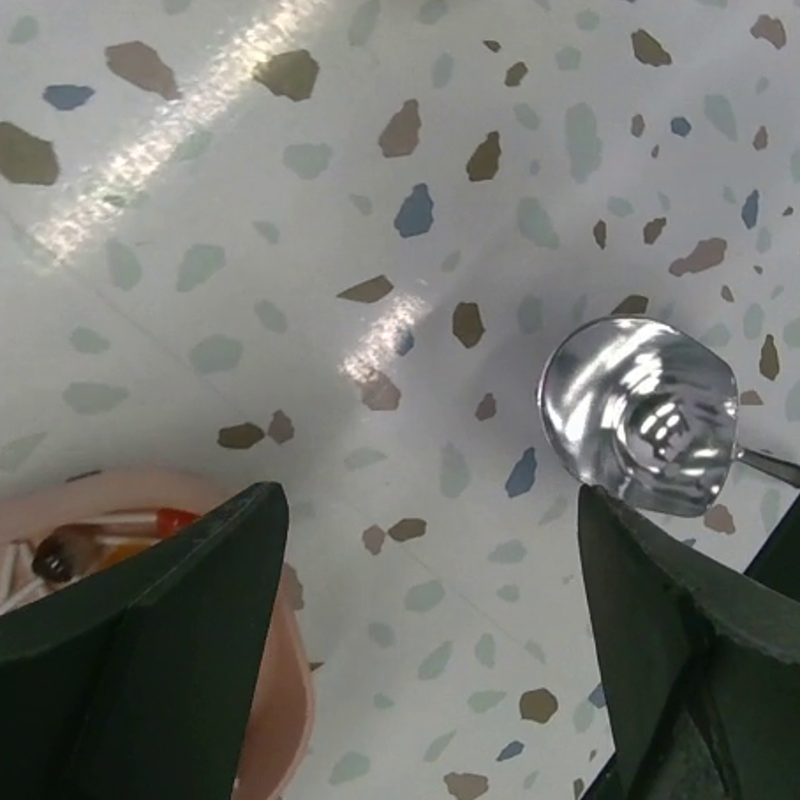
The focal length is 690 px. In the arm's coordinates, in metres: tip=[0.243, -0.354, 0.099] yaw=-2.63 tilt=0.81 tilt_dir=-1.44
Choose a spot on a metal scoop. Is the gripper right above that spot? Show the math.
Metal scoop: pixel (638, 402)
Where the gripper would land: (341, 430)
Offset right in the picture ≈ 0.106 m
Offset up in the picture ≈ 0.007 m
Picture right, in the arm's axes = (cos(yaw), sin(yaw)) = (cos(-2.63), sin(-2.63)) = (-0.872, -0.490)
Picture up, in the arm's axes = (-sin(yaw), cos(yaw)) = (0.490, -0.872)
Move = offset right × picture right + offset up × picture up = 0.106 × (-0.872, -0.490) + 0.007 × (0.490, -0.872) = (-0.089, -0.058) m
New position = tip + move = (0.243, -0.354) + (-0.089, -0.058) = (0.154, -0.412) m
Distance to move = √((-0.089)² + (-0.058)²) = 0.106 m
Lined up (within 0.02 m)? 0.106 ≥ 0.02, so no
